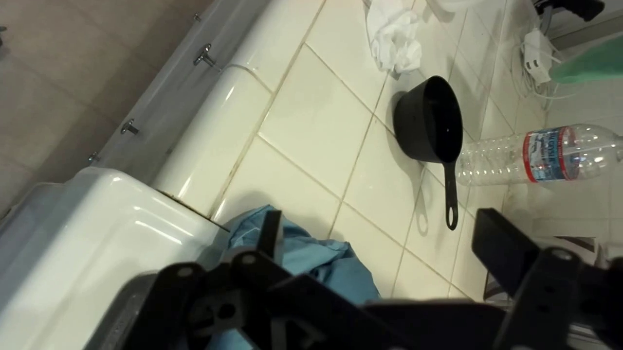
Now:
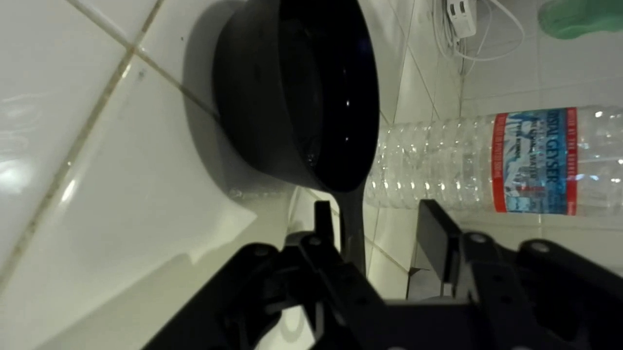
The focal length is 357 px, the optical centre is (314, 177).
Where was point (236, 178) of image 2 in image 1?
[401, 159]
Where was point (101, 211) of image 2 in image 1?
[367, 163]
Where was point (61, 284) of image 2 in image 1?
[360, 181]
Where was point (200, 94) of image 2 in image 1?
[390, 128]
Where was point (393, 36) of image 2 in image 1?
[478, 92]
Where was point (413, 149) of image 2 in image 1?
[485, 152]
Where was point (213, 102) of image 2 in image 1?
[393, 130]
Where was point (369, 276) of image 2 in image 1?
[464, 226]
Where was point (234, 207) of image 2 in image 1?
[400, 171]
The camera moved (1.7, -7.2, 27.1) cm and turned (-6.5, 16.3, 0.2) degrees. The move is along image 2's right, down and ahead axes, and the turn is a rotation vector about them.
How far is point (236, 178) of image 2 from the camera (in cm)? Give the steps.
In image 1: (401, 159)
Lens distortion: small
Without the rotation = (401, 159) rotated by (6.5, -16.3, -0.2) degrees = (298, 119)
Disparity in x = 298 − 236 = 62 px
Pixels from centre = 298 − 314 = -16 px
Depth = (focal length × move right − pixels from centre × move ahead) / disparity = (357 × 1.7 − (-16) × 27.1) / 62 = (606.9 − (-433.6)) / 62 = 1040.5 / 62 = 16.8 cm
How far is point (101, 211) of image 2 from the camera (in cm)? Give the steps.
In image 1: (367, 163)
Lens distortion: small
Without the rotation = (367, 163) rotated by (6.5, -16.3, -0.2) degrees = (265, 122)
Disparity in x = 265 − 101 = 164 px
Pixels from centre = 265 − 314 = -49 px
Depth = (focal length × move right − pixels from centre × move ahead) / disparity = (357 × 1.7 − (-49) × 27.1) / 164 = (606.9 − (-1327.9)) / 164 = 1934.8 / 164 = 11.8 cm
